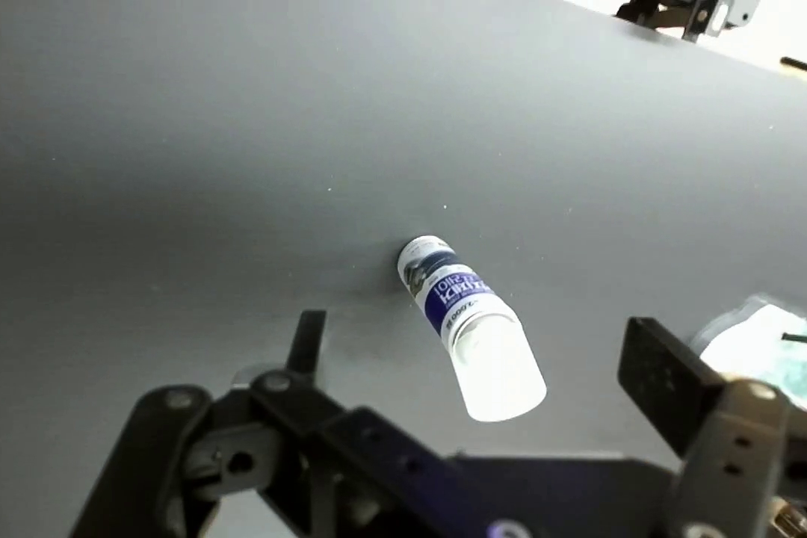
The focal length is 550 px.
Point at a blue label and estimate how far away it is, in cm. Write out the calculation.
Pixel: (459, 285)
Edges: (427, 317), (478, 276)
Span in pixels = √((478 - 427)² + (317 - 276)²) = 65 px
Real span ≈ 5.7 cm
Distance = focal length × real span / span in pixels = 550 × 5.7 / 65 = 48.2 cm
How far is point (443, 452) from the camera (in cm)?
70.6
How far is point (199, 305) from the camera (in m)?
0.549
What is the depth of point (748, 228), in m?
0.673
